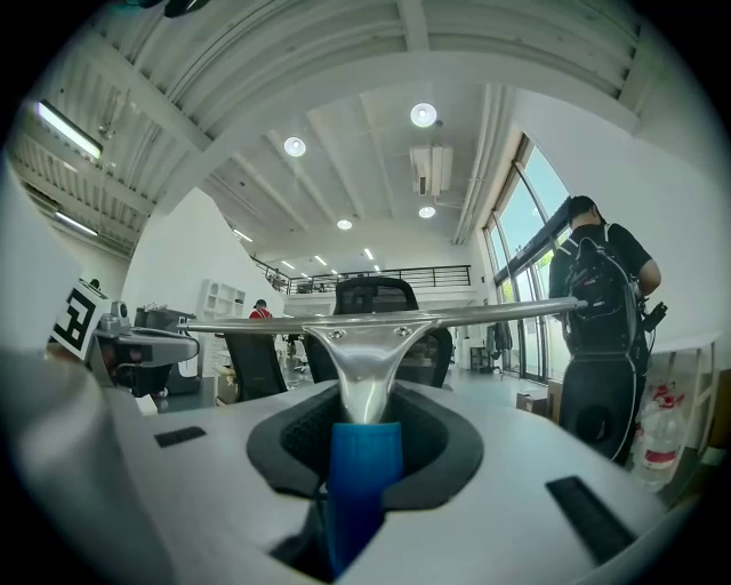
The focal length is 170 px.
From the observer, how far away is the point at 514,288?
129.60 inches

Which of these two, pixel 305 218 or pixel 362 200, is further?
pixel 305 218

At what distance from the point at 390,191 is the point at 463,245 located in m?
3.102

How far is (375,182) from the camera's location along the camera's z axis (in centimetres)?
475.8

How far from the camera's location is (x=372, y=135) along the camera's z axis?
3313mm

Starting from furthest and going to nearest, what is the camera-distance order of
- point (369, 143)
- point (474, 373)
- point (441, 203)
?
point (441, 203) → point (474, 373) → point (369, 143)

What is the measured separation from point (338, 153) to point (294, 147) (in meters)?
1.380

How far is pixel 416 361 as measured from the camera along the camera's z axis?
1.608 feet

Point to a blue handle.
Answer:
[366,481]

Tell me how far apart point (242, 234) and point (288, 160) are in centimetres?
365.4

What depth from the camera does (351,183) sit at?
15.862ft

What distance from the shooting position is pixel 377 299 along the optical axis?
52.5cm

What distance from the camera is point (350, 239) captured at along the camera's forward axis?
20.665 ft

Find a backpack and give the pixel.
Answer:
(600, 333)

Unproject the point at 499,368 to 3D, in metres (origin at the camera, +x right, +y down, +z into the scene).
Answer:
(3.368, 1.889, 3.629)

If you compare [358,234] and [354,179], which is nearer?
[354,179]

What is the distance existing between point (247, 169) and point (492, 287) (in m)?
7.963

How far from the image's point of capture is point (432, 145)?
310.5 centimetres

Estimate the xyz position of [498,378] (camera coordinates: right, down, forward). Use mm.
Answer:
(2947, 1902, 3158)
